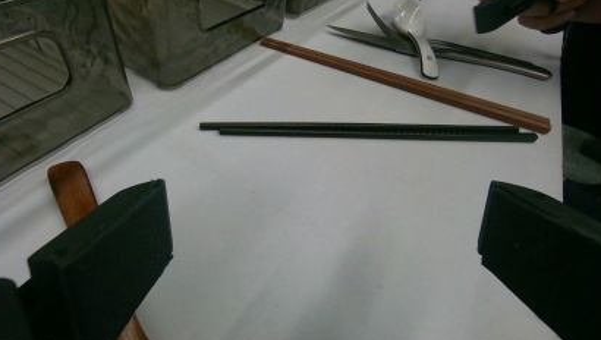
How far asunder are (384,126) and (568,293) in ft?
0.566

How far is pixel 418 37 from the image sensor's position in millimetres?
310

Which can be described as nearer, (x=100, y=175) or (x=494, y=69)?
(x=100, y=175)

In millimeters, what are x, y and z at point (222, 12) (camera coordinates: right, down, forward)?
(-57, -114, 228)

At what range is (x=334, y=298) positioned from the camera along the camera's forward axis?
0.480ft

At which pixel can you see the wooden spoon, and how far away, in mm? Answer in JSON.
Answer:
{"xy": [71, 191], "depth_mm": 154}

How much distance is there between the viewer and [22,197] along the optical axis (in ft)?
0.505

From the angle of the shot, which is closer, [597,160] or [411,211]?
[411,211]

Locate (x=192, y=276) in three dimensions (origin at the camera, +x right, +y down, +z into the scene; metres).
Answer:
(-0.049, 0.048, 0.143)

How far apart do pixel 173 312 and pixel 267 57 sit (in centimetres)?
21.0

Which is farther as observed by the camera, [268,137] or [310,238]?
[268,137]

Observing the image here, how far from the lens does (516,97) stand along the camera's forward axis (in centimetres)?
29.0

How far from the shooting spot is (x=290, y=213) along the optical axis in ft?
0.568

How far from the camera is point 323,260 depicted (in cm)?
15.8

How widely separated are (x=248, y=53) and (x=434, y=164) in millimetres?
174

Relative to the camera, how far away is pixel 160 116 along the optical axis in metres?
0.206

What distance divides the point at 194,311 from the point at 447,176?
171mm

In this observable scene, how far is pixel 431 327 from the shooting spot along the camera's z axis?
14.4 cm
